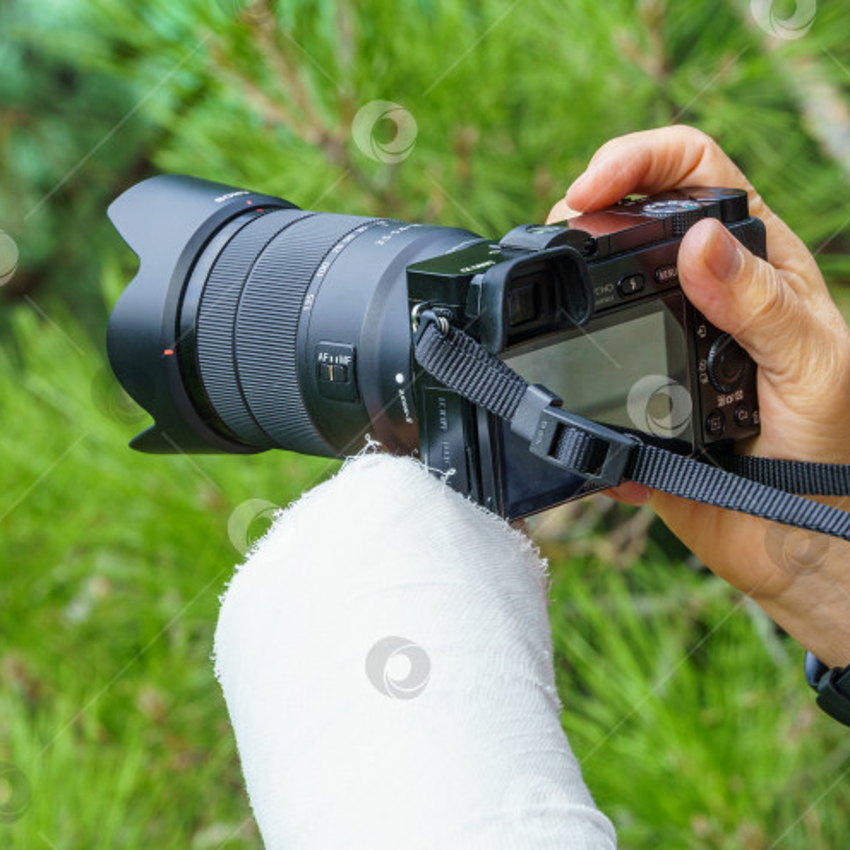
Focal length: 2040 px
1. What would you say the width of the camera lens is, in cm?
7.5 cm.
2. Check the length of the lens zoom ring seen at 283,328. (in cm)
6.4 cm.
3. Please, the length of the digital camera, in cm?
18.2 cm.
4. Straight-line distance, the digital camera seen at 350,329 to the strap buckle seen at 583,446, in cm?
8.7 cm.
